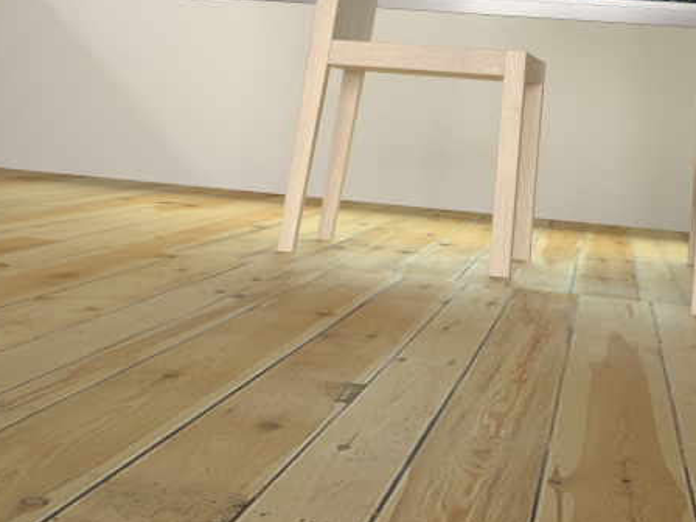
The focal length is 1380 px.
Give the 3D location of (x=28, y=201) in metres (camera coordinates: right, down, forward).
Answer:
(-0.82, -0.15, 3.51)

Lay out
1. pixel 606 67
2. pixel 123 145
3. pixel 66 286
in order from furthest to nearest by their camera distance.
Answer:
1. pixel 123 145
2. pixel 606 67
3. pixel 66 286

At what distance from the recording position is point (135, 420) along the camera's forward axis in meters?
1.29

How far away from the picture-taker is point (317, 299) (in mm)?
2177

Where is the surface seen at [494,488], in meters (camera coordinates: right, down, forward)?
(0.12, 0.18, 1.16)

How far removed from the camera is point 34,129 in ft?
15.5

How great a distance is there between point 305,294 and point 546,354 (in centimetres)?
51

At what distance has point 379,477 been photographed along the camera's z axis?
3.82 ft

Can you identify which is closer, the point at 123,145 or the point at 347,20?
the point at 347,20

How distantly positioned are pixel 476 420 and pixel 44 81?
11.7ft

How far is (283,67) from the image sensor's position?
454 cm

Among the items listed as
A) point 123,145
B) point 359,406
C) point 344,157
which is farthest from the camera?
point 123,145

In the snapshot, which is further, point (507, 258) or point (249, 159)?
point (249, 159)

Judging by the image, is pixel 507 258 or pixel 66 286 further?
pixel 507 258

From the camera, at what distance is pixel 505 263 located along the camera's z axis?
2.69 metres

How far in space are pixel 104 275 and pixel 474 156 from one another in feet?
7.81

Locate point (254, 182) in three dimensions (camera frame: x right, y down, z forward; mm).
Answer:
(-314, -262, 4591)

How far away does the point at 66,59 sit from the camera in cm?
467

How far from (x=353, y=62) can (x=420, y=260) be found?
437mm

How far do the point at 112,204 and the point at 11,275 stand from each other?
149cm

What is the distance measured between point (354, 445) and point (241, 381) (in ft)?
0.87

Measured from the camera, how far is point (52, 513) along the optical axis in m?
0.99

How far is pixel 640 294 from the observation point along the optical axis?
2597mm
